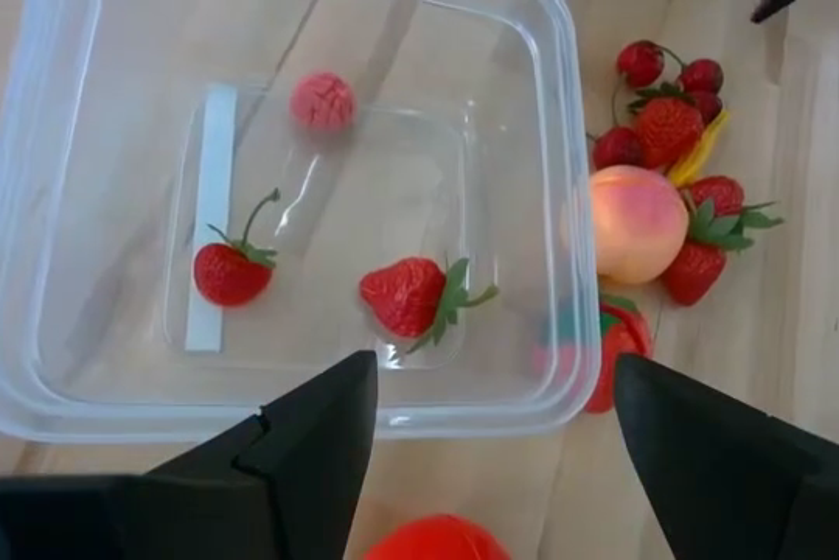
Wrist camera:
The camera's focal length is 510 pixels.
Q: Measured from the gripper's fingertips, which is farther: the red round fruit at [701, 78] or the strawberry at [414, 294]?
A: The red round fruit
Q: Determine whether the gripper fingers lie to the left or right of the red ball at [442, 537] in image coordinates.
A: Right
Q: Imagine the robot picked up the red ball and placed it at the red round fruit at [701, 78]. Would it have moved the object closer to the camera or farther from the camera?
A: Farther
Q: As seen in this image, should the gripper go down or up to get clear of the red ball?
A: Up
